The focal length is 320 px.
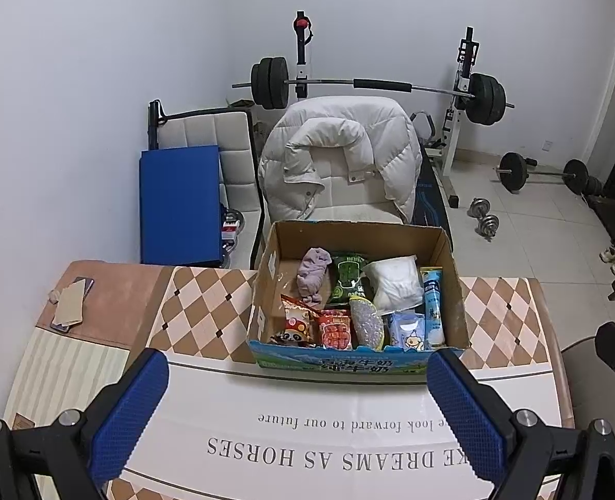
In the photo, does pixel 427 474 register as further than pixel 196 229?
No

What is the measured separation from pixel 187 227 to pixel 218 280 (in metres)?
0.47

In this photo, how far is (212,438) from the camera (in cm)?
42.8

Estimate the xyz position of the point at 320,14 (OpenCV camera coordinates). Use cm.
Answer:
(9.6, -143.9, 154.7)

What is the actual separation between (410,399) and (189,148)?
1.02m

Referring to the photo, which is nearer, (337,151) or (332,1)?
(337,151)

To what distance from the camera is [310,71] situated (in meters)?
1.66

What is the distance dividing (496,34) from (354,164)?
1621 millimetres

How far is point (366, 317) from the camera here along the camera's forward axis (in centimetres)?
50.8

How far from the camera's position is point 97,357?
51.5 cm

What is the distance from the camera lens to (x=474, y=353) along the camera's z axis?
509 millimetres

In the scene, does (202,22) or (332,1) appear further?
(332,1)

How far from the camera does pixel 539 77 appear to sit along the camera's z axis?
1.59m

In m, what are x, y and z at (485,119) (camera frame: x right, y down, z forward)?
(1.039, -0.758, 1.522)

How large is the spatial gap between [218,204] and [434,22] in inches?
69.10

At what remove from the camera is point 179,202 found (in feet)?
3.38

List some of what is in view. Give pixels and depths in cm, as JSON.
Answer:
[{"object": "green packet", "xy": [348, 279], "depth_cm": 57.2}, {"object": "blue tube", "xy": [433, 309], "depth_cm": 51.2}, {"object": "white jacket", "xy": [332, 132], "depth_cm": 100.3}, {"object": "open cardboard box", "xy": [272, 262], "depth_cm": 59.1}, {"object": "purple cloth", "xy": [314, 274], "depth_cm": 57.9}, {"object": "blue tissue pack", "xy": [409, 331], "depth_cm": 51.2}]

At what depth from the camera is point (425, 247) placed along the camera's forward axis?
1.973ft
